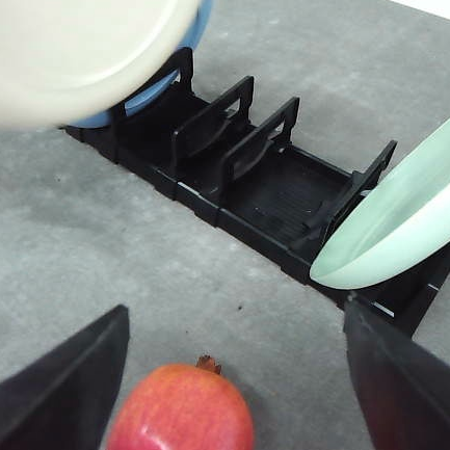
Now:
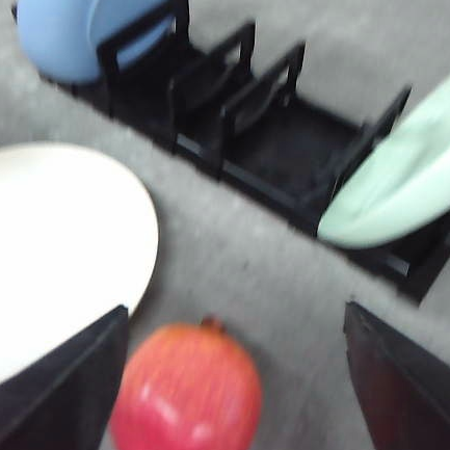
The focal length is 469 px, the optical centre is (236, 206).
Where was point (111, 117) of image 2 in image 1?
[116, 160]
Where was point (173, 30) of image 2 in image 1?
[177, 81]
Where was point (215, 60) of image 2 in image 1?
[215, 111]
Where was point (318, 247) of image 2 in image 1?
[310, 289]
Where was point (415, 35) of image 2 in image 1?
[401, 92]
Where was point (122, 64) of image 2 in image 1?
[129, 111]
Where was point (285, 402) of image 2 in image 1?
[276, 442]
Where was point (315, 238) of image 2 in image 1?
[307, 279]
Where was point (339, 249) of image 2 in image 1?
[330, 291]
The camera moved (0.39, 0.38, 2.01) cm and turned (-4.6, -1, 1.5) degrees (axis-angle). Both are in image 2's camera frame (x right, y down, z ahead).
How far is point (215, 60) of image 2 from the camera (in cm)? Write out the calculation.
Same point in image 1: (215, 111)
Lens distortion: small
With the camera's turn undone = (215, 111) rotated by (4.6, 1, -1.5) degrees = (220, 72)
Shift in y = 72 − 60 = 12 px
Pixels from centre = 72 − 206 = -134 px
Depth = (focal length × move down − pixels from centre × move ahead) ÷ shift = (469 × 0.38 − (-134) × 2.01) ÷ 12 = (178.22 − (-269.34)) ÷ 12 = 447.56 ÷ 12 = 37.3 cm
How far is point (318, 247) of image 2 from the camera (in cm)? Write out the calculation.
Same point in image 1: (310, 289)
Lens distortion: small
With the camera's turn undone = (310, 289) rotated by (4.6, 1, -1.5) degrees = (319, 249)
Shift in y = 249 − 247 = 2 px, too small to triangulate
Depth by eye ≈ 34.8 cm
